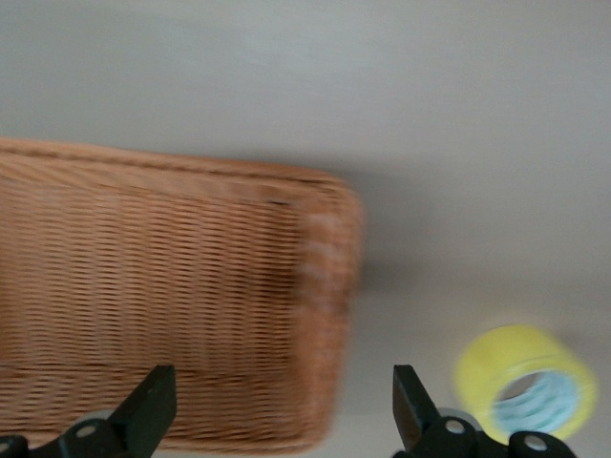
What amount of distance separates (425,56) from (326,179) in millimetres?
130

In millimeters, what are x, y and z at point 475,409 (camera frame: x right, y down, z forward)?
(153, 162, 336)

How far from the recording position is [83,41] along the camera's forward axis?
0.861 feet

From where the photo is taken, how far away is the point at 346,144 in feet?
0.966

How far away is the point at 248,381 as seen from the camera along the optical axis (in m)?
0.349

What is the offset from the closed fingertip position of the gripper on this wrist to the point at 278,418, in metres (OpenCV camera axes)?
(-0.016, 0.100, 0.157)

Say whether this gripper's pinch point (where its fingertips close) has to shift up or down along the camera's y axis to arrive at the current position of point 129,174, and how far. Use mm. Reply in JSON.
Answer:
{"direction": "up", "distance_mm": 100}

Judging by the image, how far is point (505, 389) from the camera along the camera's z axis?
1.204 ft

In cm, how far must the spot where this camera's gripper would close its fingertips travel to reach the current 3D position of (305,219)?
15.1

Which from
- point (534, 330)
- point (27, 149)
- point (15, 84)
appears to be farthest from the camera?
point (534, 330)

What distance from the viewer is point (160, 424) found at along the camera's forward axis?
13.5cm

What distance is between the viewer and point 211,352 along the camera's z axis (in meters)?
0.342

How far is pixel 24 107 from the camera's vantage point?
0.274 metres

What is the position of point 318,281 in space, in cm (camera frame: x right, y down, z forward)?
(0.8, 3.7, 28.3)

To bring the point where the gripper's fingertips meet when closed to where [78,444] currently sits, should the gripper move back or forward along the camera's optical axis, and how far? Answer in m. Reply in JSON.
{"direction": "back", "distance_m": 0.066}

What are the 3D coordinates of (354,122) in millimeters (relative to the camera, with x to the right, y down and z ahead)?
(36, -87, 289)

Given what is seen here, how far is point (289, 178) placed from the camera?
0.236 meters

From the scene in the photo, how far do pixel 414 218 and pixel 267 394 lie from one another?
0.683ft

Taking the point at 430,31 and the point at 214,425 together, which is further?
the point at 214,425

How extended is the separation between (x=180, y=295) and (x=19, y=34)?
0.224m

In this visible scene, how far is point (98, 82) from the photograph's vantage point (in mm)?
271

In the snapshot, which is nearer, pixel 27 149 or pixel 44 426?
pixel 27 149

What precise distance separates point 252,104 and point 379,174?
11.4 centimetres

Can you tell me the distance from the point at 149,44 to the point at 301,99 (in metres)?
0.116

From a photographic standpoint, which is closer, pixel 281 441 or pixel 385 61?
pixel 385 61

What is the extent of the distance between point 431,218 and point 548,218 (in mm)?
106

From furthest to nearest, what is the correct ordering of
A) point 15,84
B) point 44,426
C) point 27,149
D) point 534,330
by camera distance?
point 534,330
point 44,426
point 15,84
point 27,149
